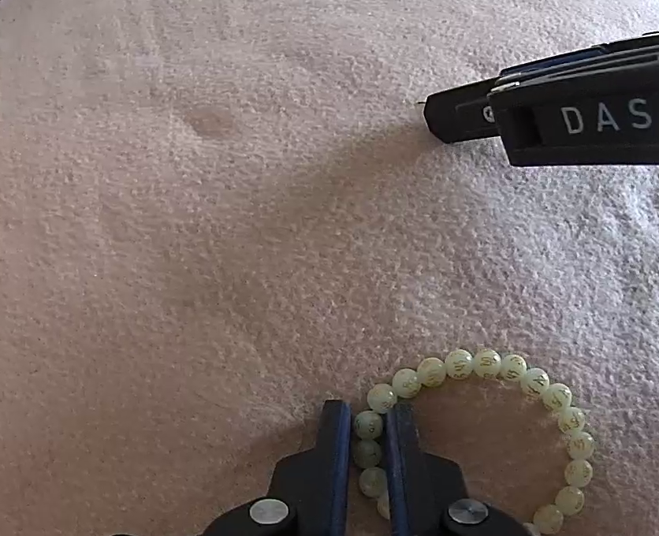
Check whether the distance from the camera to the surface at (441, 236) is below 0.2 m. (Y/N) Y
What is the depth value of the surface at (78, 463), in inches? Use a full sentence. The depth of the surface at (78, 463) is 4.3 in.
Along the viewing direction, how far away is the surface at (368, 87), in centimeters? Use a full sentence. From the lens, the surface at (368, 87) is about 18.3 cm away.
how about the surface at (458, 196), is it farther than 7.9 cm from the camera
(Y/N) Y
